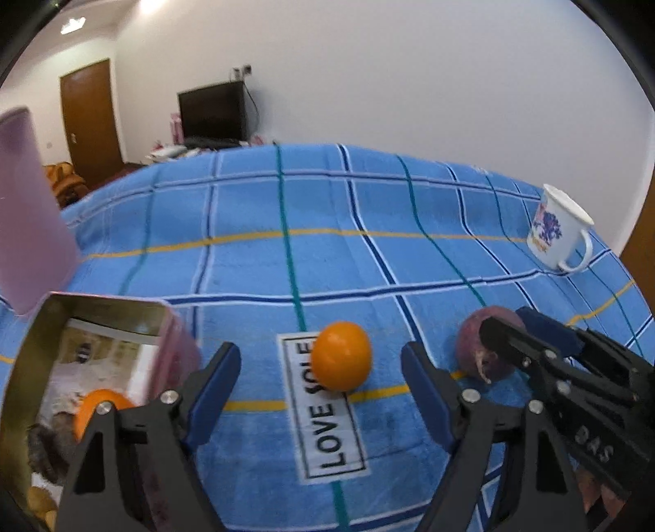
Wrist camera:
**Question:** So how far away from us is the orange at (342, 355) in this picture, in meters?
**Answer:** The camera is 0.124 meters from the orange at (342, 355).

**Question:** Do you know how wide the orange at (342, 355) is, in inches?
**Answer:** It's about 1.3 inches across.

